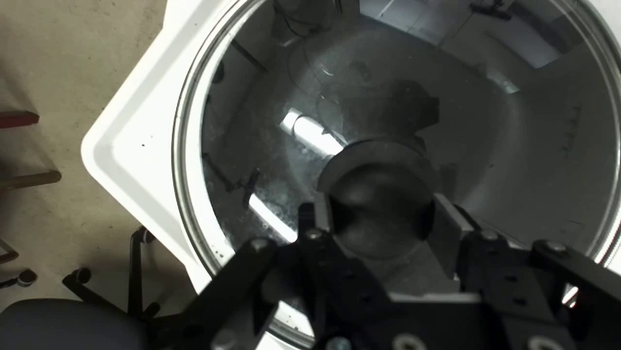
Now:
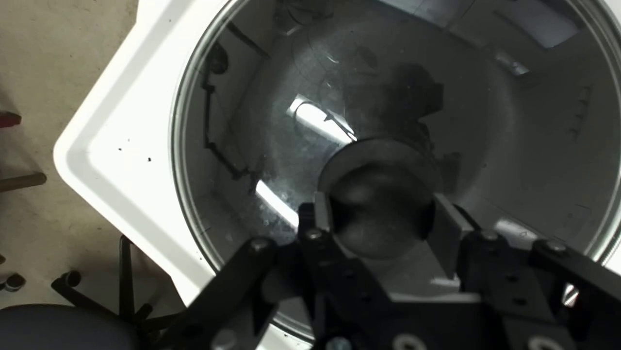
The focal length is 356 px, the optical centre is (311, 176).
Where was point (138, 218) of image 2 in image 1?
[158, 211]
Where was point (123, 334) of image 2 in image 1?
[132, 331]
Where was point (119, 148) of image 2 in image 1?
[142, 144]
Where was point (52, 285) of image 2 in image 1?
[63, 281]
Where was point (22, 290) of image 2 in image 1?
[33, 286]
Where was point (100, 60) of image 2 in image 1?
[117, 62]
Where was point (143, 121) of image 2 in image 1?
[166, 119]
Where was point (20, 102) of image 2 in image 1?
[39, 102]
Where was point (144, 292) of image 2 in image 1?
[152, 291]
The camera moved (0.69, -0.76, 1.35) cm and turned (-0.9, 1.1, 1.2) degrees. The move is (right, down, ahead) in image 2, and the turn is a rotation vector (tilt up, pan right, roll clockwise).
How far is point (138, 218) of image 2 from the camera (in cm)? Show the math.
In image 1: (158, 211)
Lens distortion: small
With the camera's turn undone = (158, 211) rotated by (0.9, -1.1, -1.2) degrees = (151, 209)
Parallax in x = 151 - 138 = 13 px
Pixels from centre = 151 - 311 = -160 px
Depth = (focal length * move right - pixels from centre * move ahead) / parallax = (356 * 0.69 - (-160) * 1.35) / 13 = (245.64 - (-216)) / 13 = 461.64 / 13 = 35.5 cm
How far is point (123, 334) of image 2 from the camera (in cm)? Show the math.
In image 1: (132, 331)
Lens distortion: small
With the camera's turn undone = (132, 331) rotated by (0.9, -1.1, -1.2) degrees = (128, 330)
Parallax in x = 128 - 123 = 5 px, too small to triangulate
Depth by eye ≈ 93.2 cm
